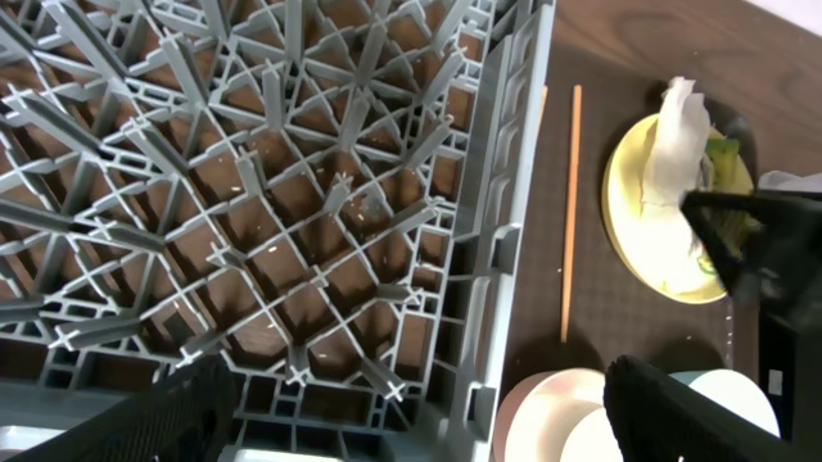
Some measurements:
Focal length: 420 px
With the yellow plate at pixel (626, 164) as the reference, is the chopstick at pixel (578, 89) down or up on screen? Up.
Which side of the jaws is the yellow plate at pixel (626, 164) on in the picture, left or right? Right.
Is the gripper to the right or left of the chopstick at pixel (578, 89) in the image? Left.
